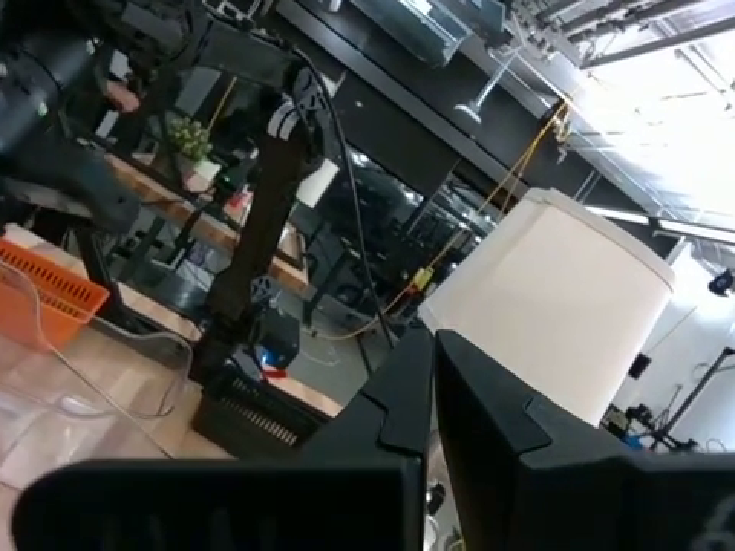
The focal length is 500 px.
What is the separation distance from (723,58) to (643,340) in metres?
3.733

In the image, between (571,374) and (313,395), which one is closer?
(571,374)

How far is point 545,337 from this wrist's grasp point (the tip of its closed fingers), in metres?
0.447

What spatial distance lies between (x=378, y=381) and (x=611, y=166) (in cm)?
591.4

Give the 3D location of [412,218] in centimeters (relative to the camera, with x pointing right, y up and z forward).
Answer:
(46.4, 58.0, 505.7)

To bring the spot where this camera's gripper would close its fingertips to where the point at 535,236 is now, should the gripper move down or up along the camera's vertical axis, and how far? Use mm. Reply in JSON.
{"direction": "up", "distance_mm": 62}

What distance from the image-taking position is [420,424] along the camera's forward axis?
2.60 inches

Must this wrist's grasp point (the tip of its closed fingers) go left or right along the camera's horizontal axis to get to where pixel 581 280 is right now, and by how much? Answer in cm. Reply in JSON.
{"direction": "right", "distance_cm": 21.4}

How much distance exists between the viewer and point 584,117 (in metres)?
4.764

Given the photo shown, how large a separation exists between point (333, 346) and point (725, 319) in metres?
3.758

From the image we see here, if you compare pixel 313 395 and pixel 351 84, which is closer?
pixel 313 395

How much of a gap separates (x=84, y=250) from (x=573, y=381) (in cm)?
61.4

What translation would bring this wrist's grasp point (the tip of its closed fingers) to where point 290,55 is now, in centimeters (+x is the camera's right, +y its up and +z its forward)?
(-9.0, 22.7, 37.1)

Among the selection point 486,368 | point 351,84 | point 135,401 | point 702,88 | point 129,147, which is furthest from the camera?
point 351,84

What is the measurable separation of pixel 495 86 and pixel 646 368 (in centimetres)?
316.4

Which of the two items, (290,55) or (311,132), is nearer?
(290,55)

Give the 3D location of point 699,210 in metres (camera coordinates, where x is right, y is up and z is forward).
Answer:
(3.258, 0.638, 4.699)

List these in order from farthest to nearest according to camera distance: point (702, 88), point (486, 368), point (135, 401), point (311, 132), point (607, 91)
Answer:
point (607, 91)
point (702, 88)
point (135, 401)
point (311, 132)
point (486, 368)

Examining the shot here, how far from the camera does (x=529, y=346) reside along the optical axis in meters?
0.517

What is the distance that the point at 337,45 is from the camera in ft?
15.828

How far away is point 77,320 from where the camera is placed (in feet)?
1.952

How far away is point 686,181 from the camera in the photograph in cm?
463.9

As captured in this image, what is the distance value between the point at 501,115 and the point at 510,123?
126 mm

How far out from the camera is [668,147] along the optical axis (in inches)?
172.40

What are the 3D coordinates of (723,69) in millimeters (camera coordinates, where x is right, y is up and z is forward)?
(2474, 1431, 3302)

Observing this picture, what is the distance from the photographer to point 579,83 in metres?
4.335

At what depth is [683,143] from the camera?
4191mm
